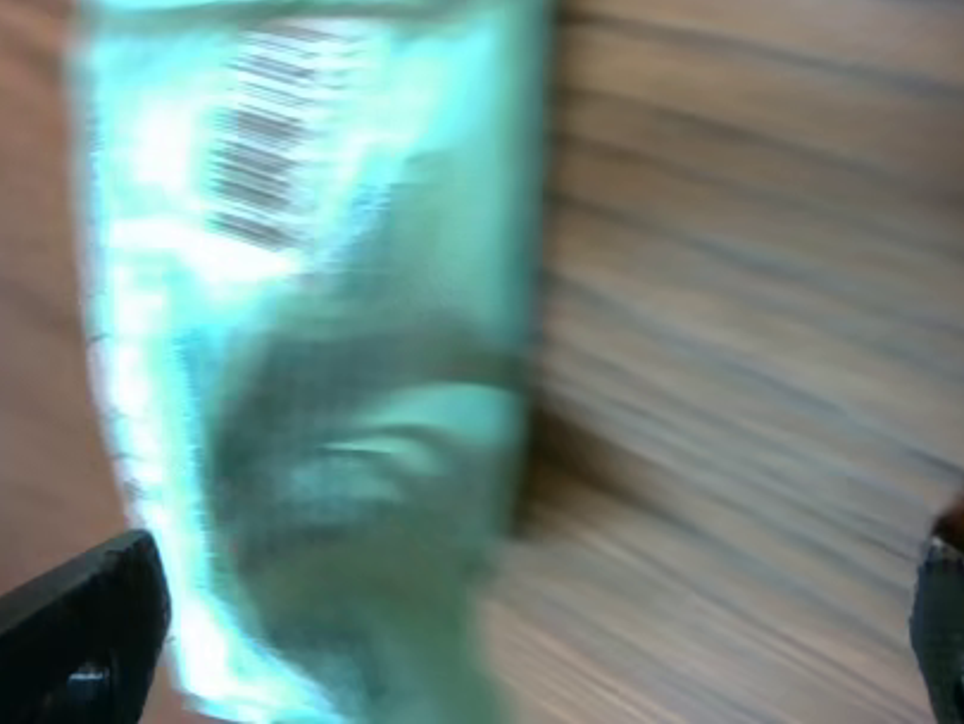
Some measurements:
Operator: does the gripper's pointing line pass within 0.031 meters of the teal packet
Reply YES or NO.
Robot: NO.
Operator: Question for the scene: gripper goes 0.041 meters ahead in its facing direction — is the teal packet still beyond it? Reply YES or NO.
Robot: NO.
